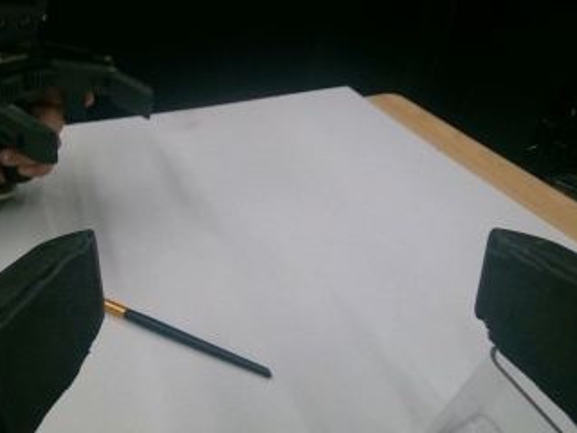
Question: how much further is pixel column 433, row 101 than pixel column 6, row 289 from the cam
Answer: Something like 143.8 centimeters.

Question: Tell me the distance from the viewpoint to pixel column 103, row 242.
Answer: It's 31.8 centimeters away.

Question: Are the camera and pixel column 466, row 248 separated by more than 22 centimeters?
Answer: yes

